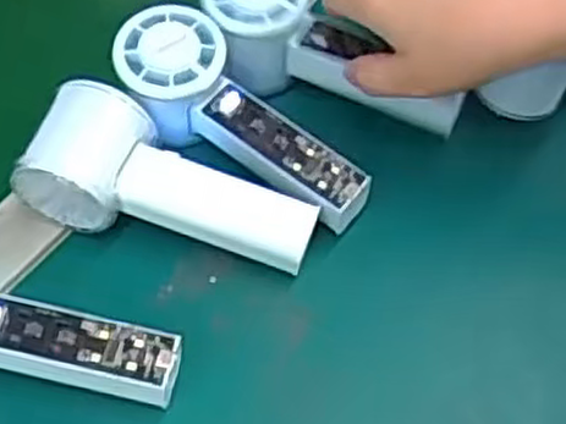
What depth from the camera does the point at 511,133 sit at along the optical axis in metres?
0.513

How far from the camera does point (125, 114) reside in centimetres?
45.8

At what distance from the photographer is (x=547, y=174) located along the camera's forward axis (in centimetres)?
51.8

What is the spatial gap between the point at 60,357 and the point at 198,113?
0.468 ft

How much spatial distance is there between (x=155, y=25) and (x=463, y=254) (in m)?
0.209

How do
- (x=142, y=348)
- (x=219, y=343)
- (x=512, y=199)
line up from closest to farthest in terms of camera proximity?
1. (x=142, y=348)
2. (x=219, y=343)
3. (x=512, y=199)

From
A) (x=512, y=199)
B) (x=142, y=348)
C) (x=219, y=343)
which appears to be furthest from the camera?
(x=512, y=199)

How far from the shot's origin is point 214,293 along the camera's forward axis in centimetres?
45.9

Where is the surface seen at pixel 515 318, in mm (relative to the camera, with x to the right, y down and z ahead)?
(126, 58, 488)

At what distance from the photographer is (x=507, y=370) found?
0.466 meters

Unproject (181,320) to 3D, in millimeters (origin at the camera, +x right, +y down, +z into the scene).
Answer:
(-50, 54, 452)

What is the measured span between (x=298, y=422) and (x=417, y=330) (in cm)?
8.2

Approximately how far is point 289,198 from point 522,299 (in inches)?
5.78

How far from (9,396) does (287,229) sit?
0.499 ft

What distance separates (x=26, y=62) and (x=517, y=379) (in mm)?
561

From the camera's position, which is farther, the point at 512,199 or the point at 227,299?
the point at 512,199

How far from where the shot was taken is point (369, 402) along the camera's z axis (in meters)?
0.444

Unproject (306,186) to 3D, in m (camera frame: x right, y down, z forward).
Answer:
(0.012, -0.013, 0.456)

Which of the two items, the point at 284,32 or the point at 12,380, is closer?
the point at 12,380

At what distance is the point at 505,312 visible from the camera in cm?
49.0

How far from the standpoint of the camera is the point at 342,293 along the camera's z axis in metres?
0.473

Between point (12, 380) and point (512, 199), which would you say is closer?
point (12, 380)

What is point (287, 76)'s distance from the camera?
51.3 centimetres
